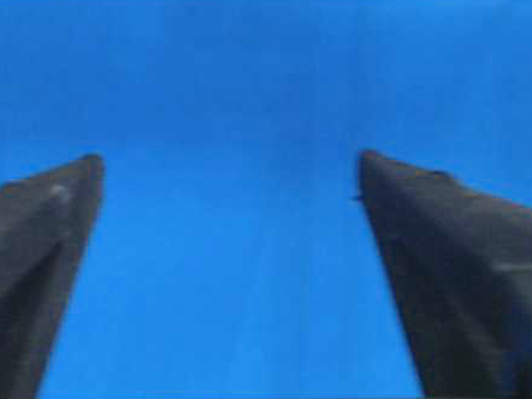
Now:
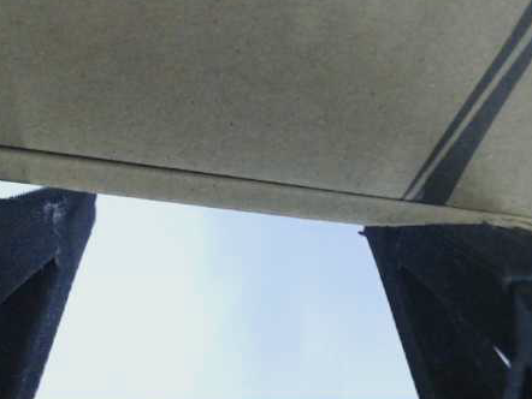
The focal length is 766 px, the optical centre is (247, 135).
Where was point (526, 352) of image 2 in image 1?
on the gripper
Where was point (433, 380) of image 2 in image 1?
on the gripper
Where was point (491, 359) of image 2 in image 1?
on the gripper
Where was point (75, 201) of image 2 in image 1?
on the gripper
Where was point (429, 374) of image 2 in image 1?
on the gripper
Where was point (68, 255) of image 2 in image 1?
on the gripper
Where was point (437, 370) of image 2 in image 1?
on the gripper
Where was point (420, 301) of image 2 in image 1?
on the gripper
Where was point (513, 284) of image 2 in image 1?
on the gripper
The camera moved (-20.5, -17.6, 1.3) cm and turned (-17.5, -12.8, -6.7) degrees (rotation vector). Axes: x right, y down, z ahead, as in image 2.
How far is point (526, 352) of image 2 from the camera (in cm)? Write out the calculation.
Same point in image 1: it moves with the camera, so can't triangulate
Estimated depth ~ 8.8 cm
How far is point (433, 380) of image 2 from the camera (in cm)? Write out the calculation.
Same point in image 1: it moves with the camera, so can't triangulate
Estimated depth ~ 12.4 cm
